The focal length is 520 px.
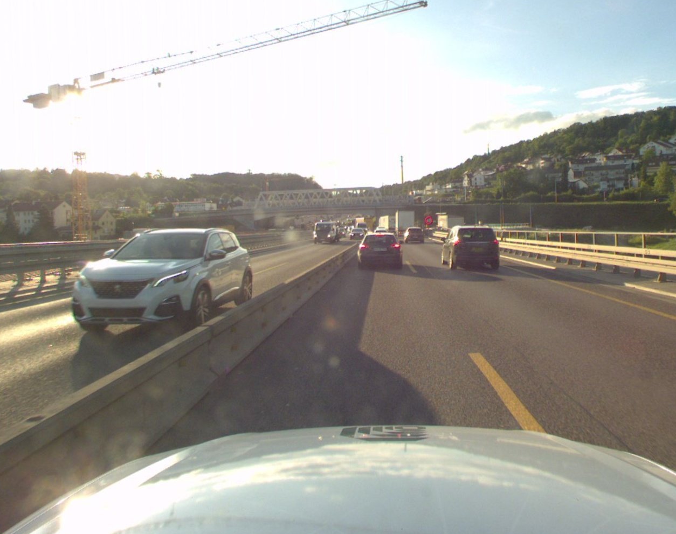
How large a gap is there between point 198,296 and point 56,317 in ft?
9.94

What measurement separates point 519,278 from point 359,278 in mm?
4866

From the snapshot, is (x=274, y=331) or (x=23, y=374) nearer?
(x=23, y=374)

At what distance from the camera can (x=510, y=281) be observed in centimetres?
1455

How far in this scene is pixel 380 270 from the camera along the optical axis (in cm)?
1959

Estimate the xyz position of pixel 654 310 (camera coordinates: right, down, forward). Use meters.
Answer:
(5.77, 0.77, 9.10)

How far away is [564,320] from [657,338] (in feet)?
5.24

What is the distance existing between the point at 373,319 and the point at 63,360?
4.50m

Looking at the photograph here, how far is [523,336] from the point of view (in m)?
7.20

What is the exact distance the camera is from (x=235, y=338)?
6.23 m

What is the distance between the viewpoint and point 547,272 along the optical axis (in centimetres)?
1716

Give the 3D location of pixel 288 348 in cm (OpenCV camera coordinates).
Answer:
(-59, 101, 686)

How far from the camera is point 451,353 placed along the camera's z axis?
632cm

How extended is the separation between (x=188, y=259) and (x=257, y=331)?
2.51 metres

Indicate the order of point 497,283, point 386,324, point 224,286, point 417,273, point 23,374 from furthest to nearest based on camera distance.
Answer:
1. point 417,273
2. point 497,283
3. point 224,286
4. point 386,324
5. point 23,374

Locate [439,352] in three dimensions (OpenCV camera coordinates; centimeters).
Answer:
(128, 103, 642)

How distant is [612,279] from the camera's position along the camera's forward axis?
14064 mm

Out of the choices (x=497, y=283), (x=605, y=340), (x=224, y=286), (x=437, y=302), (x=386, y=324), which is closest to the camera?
(x=605, y=340)

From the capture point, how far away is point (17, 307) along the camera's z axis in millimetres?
11628

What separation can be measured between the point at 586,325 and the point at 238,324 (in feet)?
17.3

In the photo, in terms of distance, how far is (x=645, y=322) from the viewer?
317 inches

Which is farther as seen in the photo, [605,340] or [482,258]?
[482,258]

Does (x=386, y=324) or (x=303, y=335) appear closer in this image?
(x=303, y=335)
